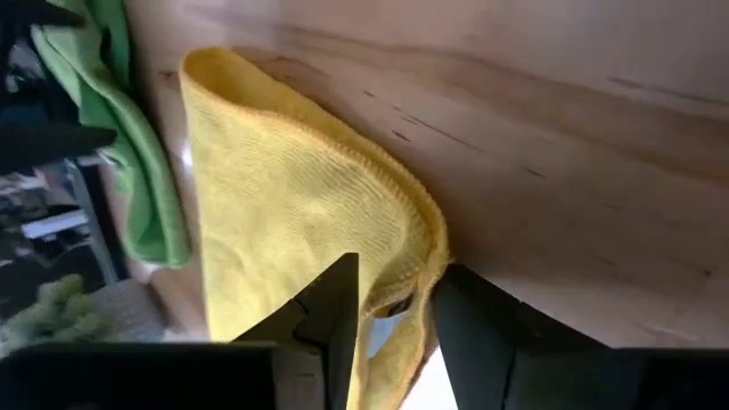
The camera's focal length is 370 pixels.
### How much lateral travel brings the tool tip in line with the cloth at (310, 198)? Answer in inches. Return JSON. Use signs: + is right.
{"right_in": -1.2}

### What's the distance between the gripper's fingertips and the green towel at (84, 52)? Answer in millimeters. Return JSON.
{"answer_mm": 252}

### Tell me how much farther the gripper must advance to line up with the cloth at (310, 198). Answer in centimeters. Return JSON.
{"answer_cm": 3.1}

